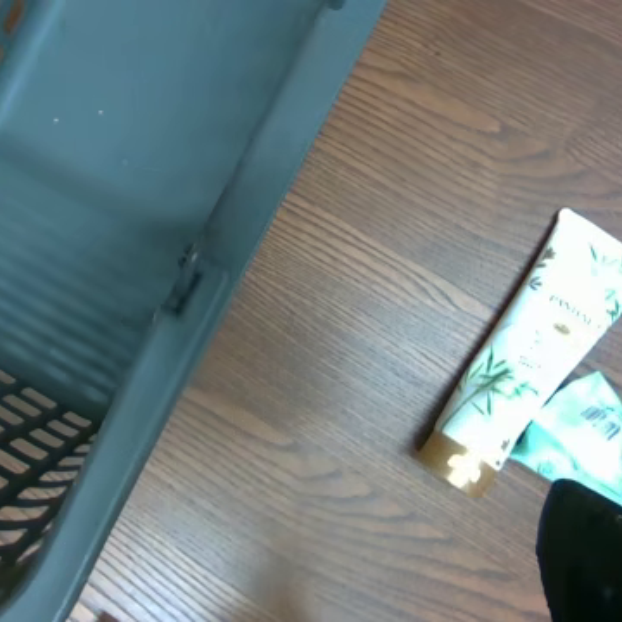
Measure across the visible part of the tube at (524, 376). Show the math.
Actual span ~ 21.1 cm
Edges: (457, 486), (611, 238)
Span in the image = sqrt((611 - 457)**2 + (486 - 238)**2) = 292 px
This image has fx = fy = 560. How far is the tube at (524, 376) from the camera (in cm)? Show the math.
Depth = focal length * actual span / span in the image = 560 * 21.1 / 292 = 40.5 cm
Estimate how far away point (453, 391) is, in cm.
41.7
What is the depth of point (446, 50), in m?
0.426
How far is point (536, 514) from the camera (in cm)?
40.8
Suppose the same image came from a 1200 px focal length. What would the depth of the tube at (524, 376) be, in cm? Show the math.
Depth = focal length * actual span / span in the image = 1200 * 21.1 / 292 = 86.7 cm
